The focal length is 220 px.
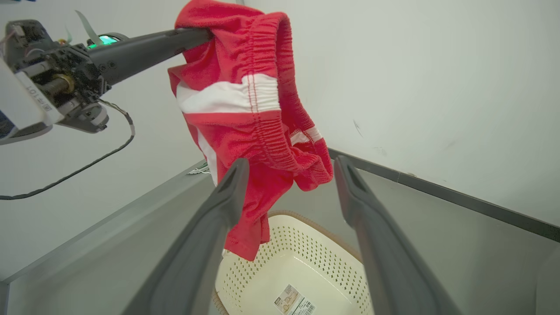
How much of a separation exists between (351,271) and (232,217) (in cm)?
43.7

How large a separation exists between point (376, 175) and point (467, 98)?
347 mm

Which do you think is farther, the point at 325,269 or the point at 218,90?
the point at 325,269

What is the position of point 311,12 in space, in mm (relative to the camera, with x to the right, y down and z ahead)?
(92, -404, 598)

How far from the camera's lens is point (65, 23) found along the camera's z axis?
0.458 metres

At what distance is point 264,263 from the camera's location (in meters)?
0.534

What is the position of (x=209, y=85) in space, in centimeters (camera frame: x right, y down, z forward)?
(-4.9, -5.1, 15.5)

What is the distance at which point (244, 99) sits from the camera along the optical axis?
0.139 metres

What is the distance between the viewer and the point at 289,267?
0.537 m

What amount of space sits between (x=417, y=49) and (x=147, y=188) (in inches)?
33.43

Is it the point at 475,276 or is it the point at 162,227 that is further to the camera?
the point at 162,227

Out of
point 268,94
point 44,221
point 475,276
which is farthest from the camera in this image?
point 44,221

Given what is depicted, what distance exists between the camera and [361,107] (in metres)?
0.656

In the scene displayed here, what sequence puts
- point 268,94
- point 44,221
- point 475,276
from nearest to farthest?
point 268,94, point 475,276, point 44,221

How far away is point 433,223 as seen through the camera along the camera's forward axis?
570 millimetres

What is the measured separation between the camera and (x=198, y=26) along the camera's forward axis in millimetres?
147

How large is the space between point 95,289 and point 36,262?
21.0 centimetres

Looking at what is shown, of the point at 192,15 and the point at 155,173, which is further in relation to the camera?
the point at 155,173

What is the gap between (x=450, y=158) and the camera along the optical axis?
21.95 inches

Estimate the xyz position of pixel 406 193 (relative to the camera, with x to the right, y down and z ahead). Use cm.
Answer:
(39.3, 11.3, 66.1)

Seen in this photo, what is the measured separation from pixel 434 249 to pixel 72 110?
0.692m

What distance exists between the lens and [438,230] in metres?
0.552

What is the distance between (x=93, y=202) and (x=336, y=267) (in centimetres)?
69.4
